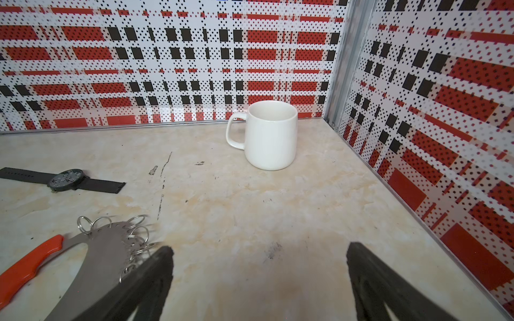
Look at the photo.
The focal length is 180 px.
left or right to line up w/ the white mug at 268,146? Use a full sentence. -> With respect to the fingers, the white mug at 268,146 is located on the right.
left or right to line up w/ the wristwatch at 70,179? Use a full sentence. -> With respect to the fingers, the wristwatch at 70,179 is located on the left.
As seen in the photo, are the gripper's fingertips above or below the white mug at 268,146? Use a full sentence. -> The gripper's fingertips appear below the white mug at 268,146 in the photo.
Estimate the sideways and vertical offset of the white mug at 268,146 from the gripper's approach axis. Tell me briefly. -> Go 1.7 cm right and 2.5 cm down.
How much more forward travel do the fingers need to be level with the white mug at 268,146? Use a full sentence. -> Projected onto the approach axis, the distance from the fingertips to the white mug at 268,146 comes to 19.5 cm.
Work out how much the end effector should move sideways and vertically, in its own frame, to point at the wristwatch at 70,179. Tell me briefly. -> Go 28.6 cm left and 6.5 cm down.
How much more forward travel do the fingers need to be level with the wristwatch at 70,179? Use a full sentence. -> Along where the gripper points, the separation between its tips and the wristwatch at 70,179 is 17.1 cm.
